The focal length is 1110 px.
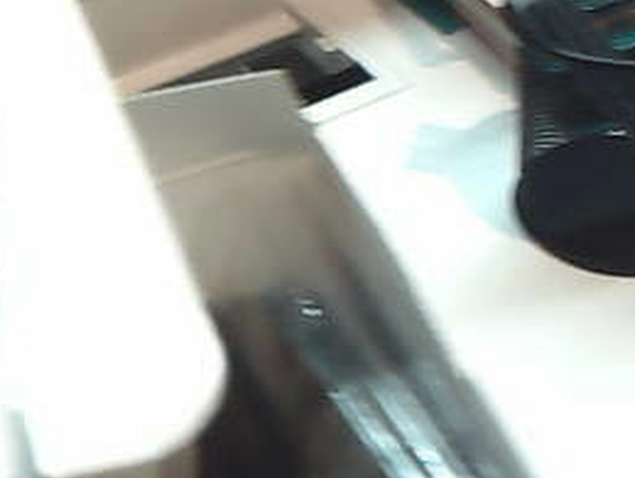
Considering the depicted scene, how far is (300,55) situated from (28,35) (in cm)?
43.6

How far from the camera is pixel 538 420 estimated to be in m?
0.394

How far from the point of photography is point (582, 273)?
443 mm

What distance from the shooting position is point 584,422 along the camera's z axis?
392mm

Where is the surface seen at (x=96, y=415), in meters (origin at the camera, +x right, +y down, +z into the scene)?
(-0.020, 0.016, 0.101)

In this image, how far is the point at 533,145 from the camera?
0.441 meters

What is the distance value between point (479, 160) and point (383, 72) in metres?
0.083

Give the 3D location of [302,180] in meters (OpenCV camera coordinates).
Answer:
(-0.003, -0.013, 0.244)

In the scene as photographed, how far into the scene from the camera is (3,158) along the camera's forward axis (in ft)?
0.403

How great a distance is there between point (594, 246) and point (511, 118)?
0.311 ft

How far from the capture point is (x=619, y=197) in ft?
1.441

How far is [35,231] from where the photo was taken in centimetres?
11.5

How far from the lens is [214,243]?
248 mm

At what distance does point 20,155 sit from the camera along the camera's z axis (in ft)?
0.405

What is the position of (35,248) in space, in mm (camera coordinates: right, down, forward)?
(-29, 1, 114)
